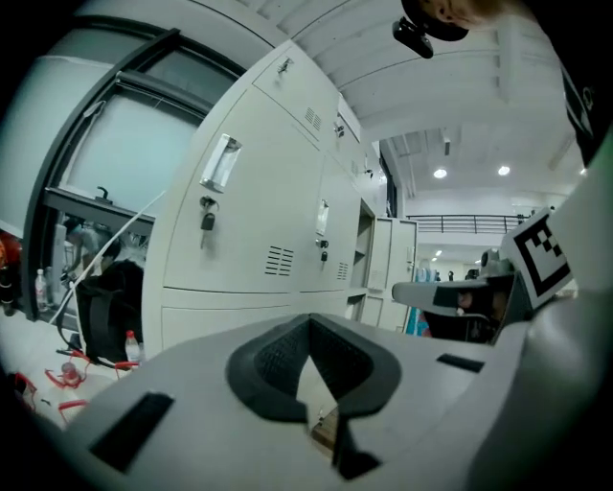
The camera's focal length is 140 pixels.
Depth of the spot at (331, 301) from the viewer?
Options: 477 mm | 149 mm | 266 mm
477 mm
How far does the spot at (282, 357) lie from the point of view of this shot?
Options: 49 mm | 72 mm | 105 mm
72 mm
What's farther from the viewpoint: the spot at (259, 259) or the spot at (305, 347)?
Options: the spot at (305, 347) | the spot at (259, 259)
the spot at (259, 259)
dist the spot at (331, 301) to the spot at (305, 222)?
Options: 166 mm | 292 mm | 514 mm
292 mm
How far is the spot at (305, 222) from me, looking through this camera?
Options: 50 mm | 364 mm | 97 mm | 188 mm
364 mm
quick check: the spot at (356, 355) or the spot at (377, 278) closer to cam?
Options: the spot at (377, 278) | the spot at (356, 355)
the spot at (356, 355)
